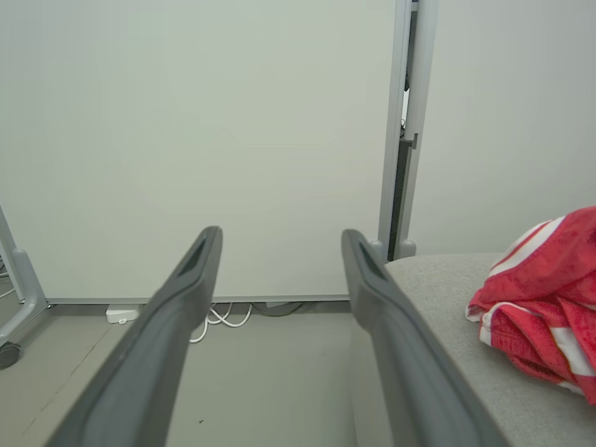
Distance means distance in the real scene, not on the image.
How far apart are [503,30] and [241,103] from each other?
0.531m

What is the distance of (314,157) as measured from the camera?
2.246 feet

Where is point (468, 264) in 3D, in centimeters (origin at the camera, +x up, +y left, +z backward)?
(-6.1, -25.0, -45.3)

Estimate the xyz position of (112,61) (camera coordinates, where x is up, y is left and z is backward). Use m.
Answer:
(0.335, 0.381, -0.596)

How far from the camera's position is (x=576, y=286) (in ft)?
0.764

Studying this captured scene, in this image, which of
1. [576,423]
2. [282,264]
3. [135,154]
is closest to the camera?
[576,423]

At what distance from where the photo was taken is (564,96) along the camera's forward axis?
62.4cm

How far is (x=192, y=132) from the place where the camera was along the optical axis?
2.159 feet

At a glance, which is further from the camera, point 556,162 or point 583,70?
point 556,162

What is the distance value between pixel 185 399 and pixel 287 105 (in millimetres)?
665

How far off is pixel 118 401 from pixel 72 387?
0.847m

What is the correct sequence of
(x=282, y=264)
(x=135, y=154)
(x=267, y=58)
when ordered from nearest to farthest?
1. (x=267, y=58)
2. (x=135, y=154)
3. (x=282, y=264)

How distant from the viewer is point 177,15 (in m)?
0.566

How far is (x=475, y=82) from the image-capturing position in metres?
0.618

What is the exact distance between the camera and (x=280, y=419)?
0.601 m

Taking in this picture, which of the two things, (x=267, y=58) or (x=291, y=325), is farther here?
(x=291, y=325)

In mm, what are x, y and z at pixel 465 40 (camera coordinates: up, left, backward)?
(355, -326, -586)

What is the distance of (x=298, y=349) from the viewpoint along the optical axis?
76.5cm

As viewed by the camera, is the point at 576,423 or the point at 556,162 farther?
the point at 556,162

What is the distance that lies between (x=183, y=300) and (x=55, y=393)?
2.795 ft

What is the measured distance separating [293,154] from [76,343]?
0.770 metres

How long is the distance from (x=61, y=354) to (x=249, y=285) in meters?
0.521

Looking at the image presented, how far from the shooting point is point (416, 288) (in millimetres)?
414
